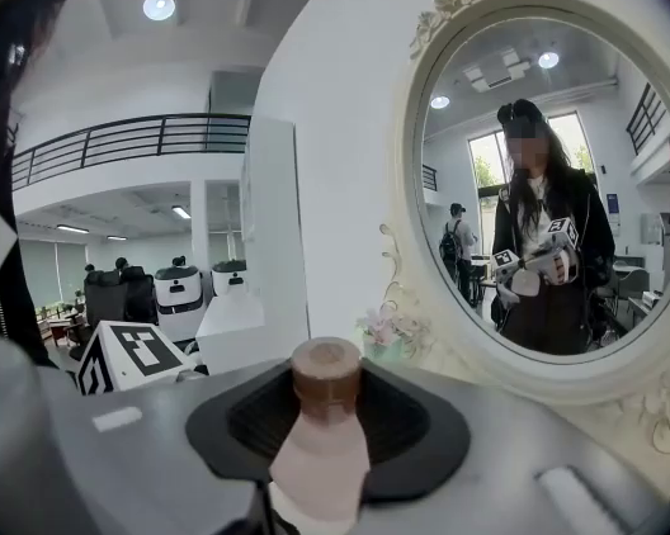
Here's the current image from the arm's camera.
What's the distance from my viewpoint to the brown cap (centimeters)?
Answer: 7.0 centimetres
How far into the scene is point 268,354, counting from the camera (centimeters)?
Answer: 97.3 centimetres
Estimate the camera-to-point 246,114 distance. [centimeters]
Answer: 297.0 centimetres
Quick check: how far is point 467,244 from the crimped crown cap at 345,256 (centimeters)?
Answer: not visible
